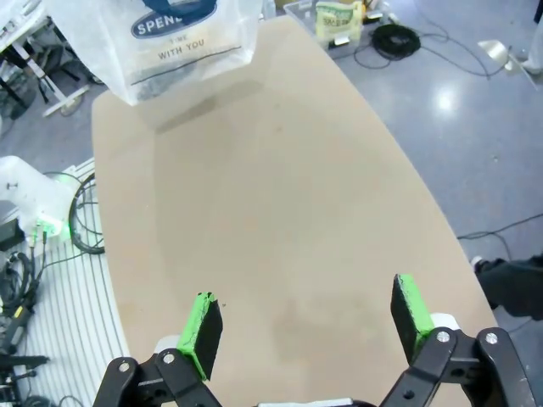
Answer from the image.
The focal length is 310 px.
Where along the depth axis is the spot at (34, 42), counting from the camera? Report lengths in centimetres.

200.5

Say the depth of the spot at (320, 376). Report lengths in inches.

16.2

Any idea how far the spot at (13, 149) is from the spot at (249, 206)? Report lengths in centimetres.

284.6

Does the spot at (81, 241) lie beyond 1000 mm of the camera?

no

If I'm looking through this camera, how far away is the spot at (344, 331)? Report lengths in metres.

0.434

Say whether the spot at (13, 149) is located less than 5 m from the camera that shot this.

yes

